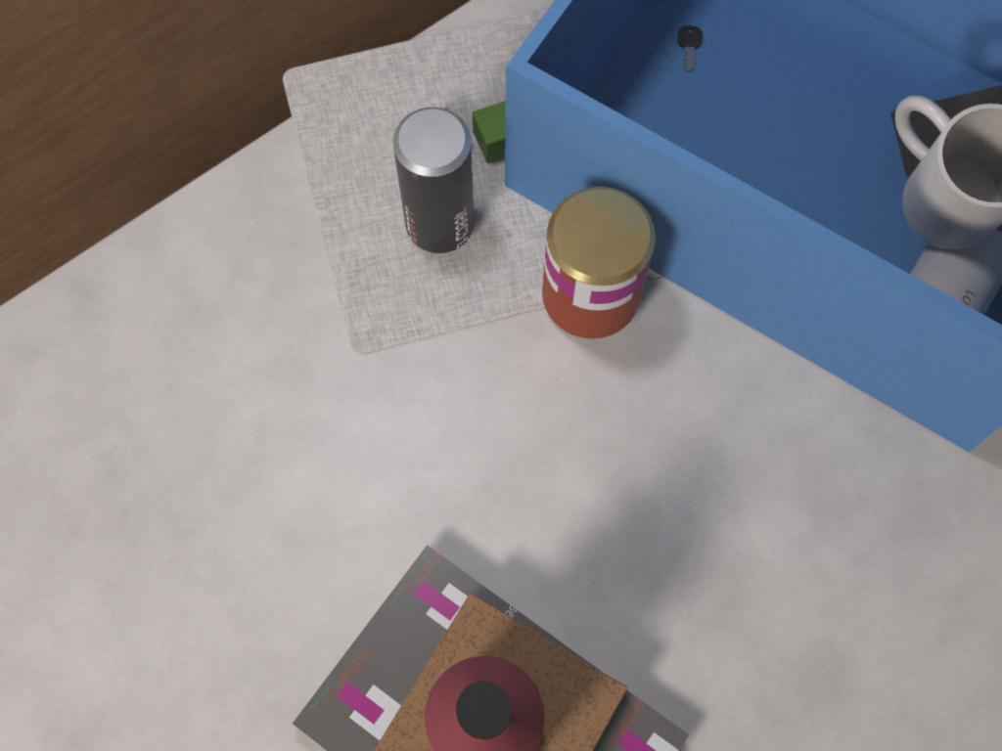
(1) What's the distance from my viewpoint to the surface at (833, 214)? Use millimetres.
Solution: 1020 millimetres.
(2) Along the viewing direction, how far away is the key near (689, 44)? Use millimetres.
Solution: 1065 millimetres.
(3) Which is closest to the camera between the bottle near (484, 708) and the mug near (964, 165)?
Solution: The bottle.
(4) what is distance of the can near (435, 178) to the camera
Use millimetres.
Solution: 891 millimetres.
